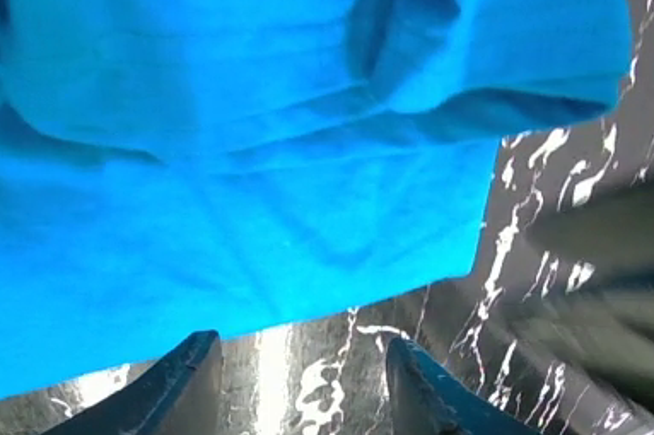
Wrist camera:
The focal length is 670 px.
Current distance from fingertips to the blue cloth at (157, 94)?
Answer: 6.6 centimeters
